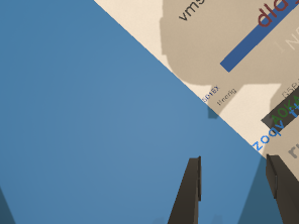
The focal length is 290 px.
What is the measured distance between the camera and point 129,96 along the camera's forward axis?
0.17 meters

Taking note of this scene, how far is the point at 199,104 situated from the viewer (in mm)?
158

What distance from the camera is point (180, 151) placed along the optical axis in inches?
6.70

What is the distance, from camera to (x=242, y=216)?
17.8cm

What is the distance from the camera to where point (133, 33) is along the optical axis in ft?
0.50

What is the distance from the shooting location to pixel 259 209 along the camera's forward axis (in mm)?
173

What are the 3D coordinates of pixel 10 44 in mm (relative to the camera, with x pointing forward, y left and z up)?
(168, 71, 36)

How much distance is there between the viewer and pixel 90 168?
7.34 inches

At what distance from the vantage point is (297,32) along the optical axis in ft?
0.44

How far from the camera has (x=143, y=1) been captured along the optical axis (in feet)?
0.48

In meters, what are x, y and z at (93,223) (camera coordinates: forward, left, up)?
(0.201, 0.034, -0.072)
